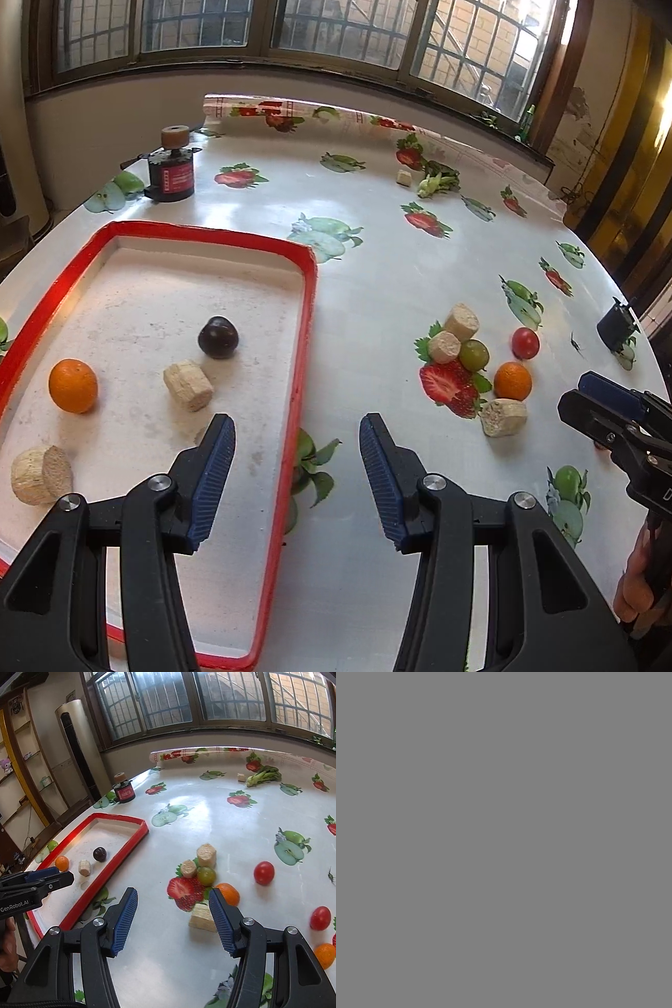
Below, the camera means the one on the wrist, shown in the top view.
The camera is separated from the spot at (x=96, y=407) by 6.3 inches.
In camera coordinates, the red-rimmed tray @ (x=303, y=331) has a depth of 8.6 inches.
In camera coordinates, the spot at (x=68, y=381) has a depth of 5.4 inches.
In the comparison between the spot at (x=300, y=601) and the spot at (x=386, y=165), the closer to the camera is the spot at (x=300, y=601).
The depth of the spot at (x=207, y=525) is 2.8 inches.
The distance separating the red-rimmed tray @ (x=303, y=331) and the spot at (x=300, y=601) is roughly 6.8 inches.
The spot at (x=539, y=223) is at a depth of 23.9 inches.
